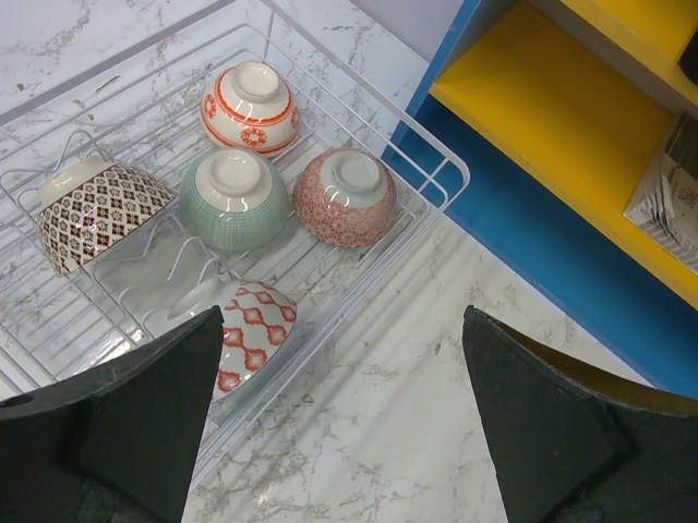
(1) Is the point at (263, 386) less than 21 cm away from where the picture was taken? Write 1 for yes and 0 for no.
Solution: 0
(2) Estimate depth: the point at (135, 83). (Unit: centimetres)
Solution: The depth is 49 cm.
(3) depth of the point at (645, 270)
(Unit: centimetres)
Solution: Maybe 56 cm.
